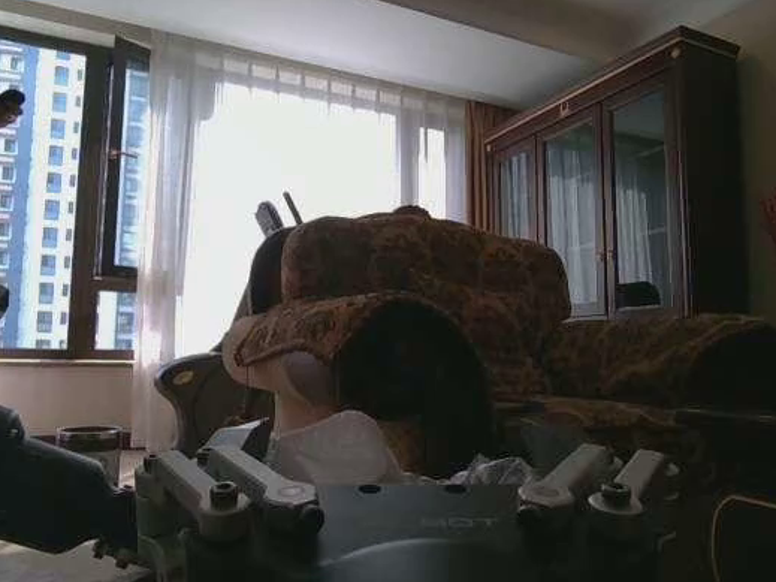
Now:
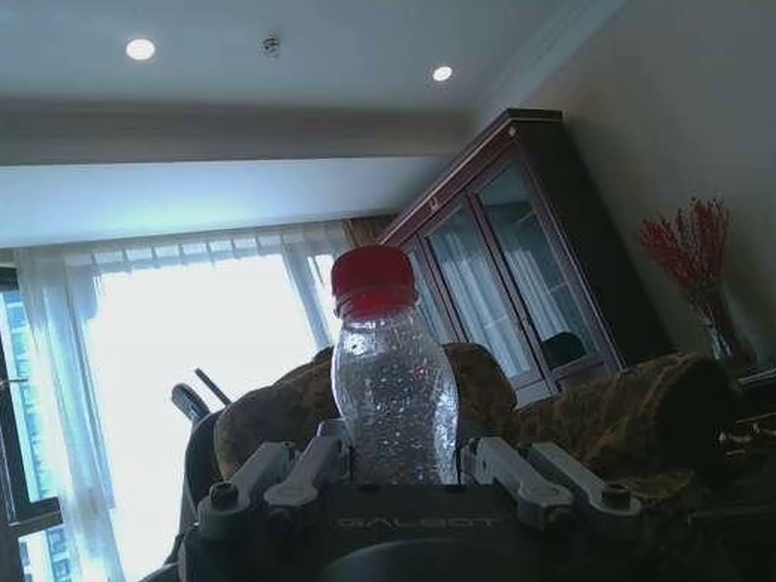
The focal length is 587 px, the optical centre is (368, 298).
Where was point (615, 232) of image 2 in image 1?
[741, 195]
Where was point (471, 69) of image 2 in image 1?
out of view
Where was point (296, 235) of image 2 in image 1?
[417, 101]
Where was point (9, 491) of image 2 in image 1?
[100, 248]
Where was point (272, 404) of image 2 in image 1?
[344, 233]
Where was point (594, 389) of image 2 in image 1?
[647, 322]
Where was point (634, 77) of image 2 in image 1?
out of view
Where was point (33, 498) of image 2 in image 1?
[117, 262]
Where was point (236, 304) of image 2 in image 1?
[339, 150]
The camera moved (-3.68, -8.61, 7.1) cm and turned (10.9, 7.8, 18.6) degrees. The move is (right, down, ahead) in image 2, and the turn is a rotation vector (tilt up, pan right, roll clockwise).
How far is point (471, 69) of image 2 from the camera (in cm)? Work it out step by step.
Same point in image 1: out of view, so can't triangulate
Depth: about 321.6 cm
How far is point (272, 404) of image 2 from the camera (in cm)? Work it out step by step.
Same point in image 1: (344, 233)
Lens distortion: small
Without the rotation = (344, 233) rotated by (-10.9, -7.8, -18.6) degrees = (263, 367)
Disparity in y = 367 - 404 = -37 px
Pixels from centre = 367 - 298 = 69 px
Depth = (focal length * move down - pixels from centre * move ahead) / disparity = (587 * (-8.61) - 69 * 7.1) / (-37) = (-5054.07 - 489.9) / (-37) = -5543.97 / (-37) = 149.8 cm
